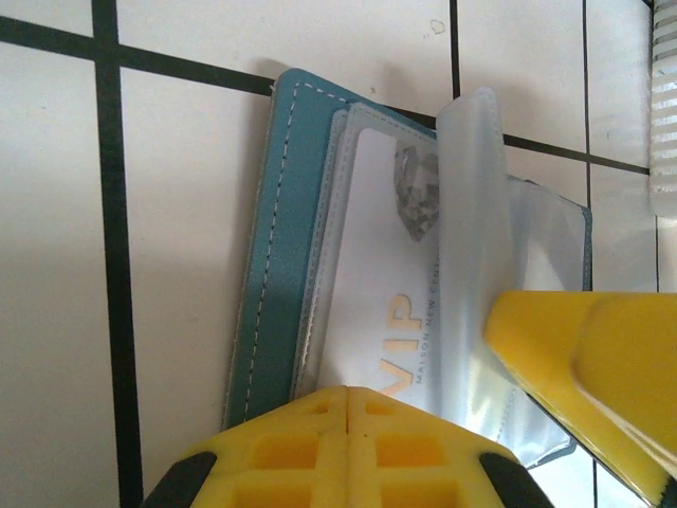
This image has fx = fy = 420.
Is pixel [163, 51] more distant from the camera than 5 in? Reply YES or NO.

NO

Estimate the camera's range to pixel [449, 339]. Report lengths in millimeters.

113 mm

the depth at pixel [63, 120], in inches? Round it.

3 in

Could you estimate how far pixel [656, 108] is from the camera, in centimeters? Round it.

24 cm

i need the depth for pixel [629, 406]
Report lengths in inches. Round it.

2 in

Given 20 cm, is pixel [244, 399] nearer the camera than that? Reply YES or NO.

YES

